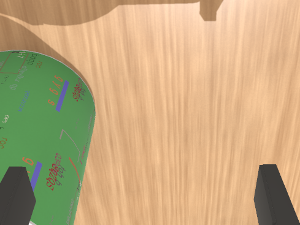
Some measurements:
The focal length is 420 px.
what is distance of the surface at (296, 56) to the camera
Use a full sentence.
The surface at (296, 56) sits 0.226 metres from the camera.
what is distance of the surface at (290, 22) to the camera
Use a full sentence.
The surface at (290, 22) sits 0.215 metres from the camera.
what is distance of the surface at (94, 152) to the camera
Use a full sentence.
The surface at (94, 152) sits 0.269 metres from the camera.
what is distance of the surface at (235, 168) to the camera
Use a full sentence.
The surface at (235, 168) sits 0.275 metres from the camera.
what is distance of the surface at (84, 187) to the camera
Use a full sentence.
The surface at (84, 187) sits 0.287 metres from the camera.
